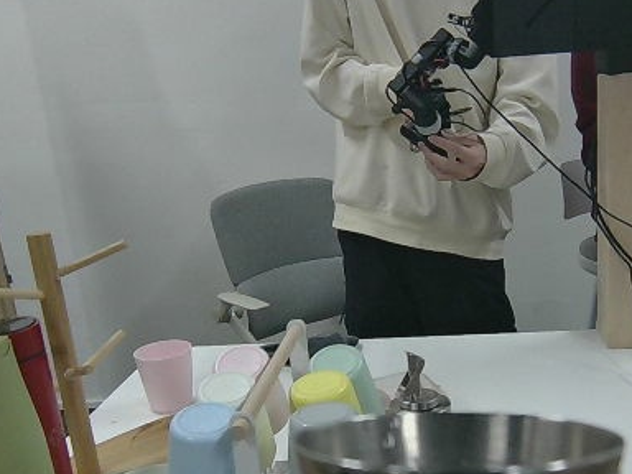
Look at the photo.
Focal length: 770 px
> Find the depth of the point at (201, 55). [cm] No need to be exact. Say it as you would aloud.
Two hundred thirty-eight centimetres.
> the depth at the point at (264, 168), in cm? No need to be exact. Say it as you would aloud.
Two hundred forty-four centimetres.
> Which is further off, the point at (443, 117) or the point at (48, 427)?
The point at (443, 117).
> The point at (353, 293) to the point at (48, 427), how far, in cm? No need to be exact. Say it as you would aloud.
One hundred two centimetres.
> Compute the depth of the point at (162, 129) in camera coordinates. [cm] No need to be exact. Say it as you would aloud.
Two hundred forty-five centimetres.
